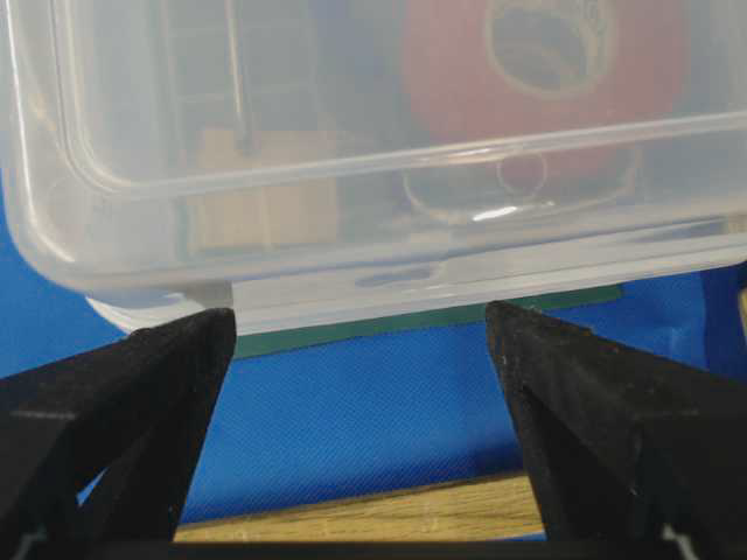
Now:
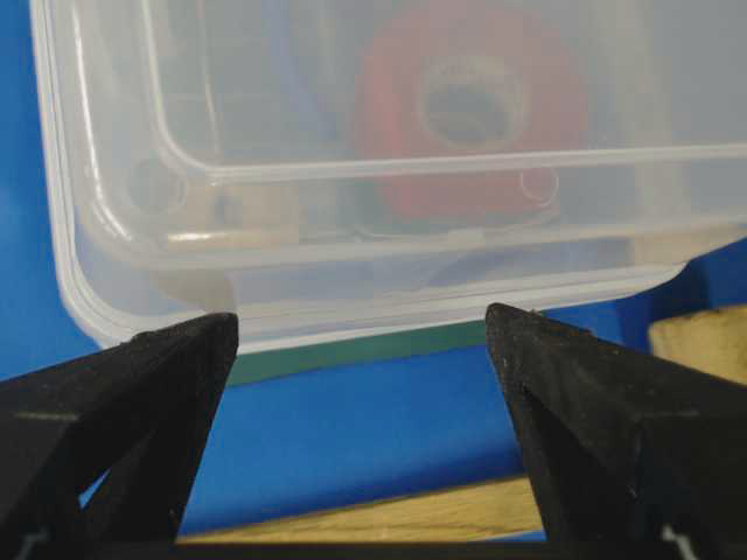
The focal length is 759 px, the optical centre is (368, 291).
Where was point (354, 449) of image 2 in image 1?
[401, 427]
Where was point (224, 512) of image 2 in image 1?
[258, 495]
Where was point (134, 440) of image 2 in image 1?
on the gripper
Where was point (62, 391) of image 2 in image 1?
on the gripper
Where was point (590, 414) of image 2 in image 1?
on the gripper
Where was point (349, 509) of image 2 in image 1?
[396, 494]
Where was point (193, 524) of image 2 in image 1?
[224, 507]
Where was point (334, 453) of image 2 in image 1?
[379, 431]
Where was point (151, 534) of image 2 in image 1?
on the gripper
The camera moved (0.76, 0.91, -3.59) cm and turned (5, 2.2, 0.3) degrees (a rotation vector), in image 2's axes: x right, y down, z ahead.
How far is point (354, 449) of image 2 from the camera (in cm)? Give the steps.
Match in image 1: (401, 427)
Lens distortion: small
Corrected for the turn = (401, 427) rotated by (-5, -2.2, -0.3) degrees = (373, 496)
Disparity in y = 496 − 449 = 47 px
Pixels from centre = 496 − 291 = 205 px
Depth = (focal length × move down − pixels from centre × move ahead) / disparity = (759 × 0.91 − 205 × (-3.59)) / 47 = (690.69 − (-735.95)) / 47 = 1426.64 / 47 = 30.4 cm
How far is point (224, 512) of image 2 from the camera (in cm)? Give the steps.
Match in image 1: (258, 495)
Lens distortion: small
Corrected for the turn = (258, 495) rotated by (-5, -2.2, -0.3) degrees = (226, 570)
Disparity in y = 570 − 512 = 58 px
Pixels from centre = 570 − 291 = 279 px
Depth = (focal length × move down − pixels from centre × move ahead) / disparity = (759 × 0.91 − 279 × (-3.59)) / 58 = (690.69 − (-1001.61)) / 58 = 1692.3 / 58 = 29.2 cm
